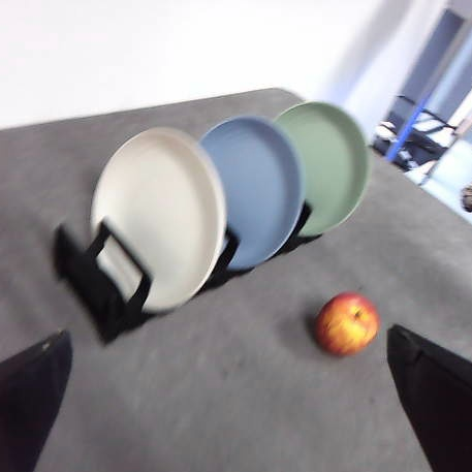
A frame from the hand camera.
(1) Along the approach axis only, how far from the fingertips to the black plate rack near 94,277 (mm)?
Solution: Estimated 359 millimeters.
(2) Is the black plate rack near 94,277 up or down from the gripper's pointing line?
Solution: It's down.
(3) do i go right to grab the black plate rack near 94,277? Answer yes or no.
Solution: No
